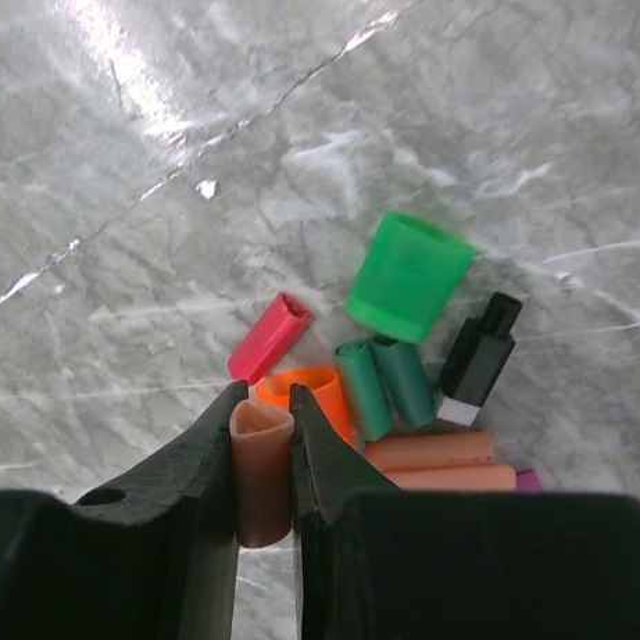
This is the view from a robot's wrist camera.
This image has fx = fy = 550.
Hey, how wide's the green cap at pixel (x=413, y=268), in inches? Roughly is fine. The green cap at pixel (x=413, y=268) is roughly 1 inch across.
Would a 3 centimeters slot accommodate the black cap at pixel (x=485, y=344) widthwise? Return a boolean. true
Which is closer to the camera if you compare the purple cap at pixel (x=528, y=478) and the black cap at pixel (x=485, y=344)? Checking the purple cap at pixel (x=528, y=478) against the black cap at pixel (x=485, y=344), the one with less depth is the black cap.
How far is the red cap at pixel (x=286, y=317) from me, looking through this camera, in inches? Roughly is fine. The range from the camera to the red cap at pixel (x=286, y=317) is 6 inches.
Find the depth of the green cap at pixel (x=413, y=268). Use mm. Looking through the camera, the green cap at pixel (x=413, y=268) is about 146 millimeters away.
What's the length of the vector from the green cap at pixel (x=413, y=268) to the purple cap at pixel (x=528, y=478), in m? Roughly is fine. Measured point to point, the green cap at pixel (x=413, y=268) and the purple cap at pixel (x=528, y=478) are 0.09 meters apart.
